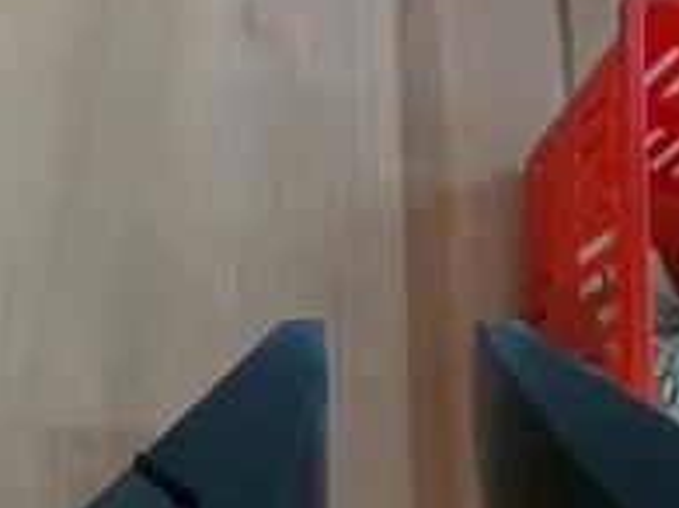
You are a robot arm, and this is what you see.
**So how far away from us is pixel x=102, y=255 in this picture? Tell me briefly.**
The depth of pixel x=102, y=255 is 213 millimetres.

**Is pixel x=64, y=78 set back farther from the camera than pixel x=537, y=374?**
yes

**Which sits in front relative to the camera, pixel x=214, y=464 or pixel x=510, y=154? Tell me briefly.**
Of pixel x=214, y=464 and pixel x=510, y=154, the one in front from the camera's view is pixel x=214, y=464.

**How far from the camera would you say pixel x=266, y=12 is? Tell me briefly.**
The camera is separated from pixel x=266, y=12 by 242 millimetres.

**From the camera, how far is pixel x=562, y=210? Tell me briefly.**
Pixel x=562, y=210 is at a depth of 227 millimetres.

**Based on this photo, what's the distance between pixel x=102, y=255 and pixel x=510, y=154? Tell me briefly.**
From pixel x=102, y=255 to pixel x=510, y=154 it is 96 millimetres.

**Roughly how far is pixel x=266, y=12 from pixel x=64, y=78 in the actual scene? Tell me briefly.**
Pixel x=266, y=12 and pixel x=64, y=78 sit about 47 millimetres from each other.

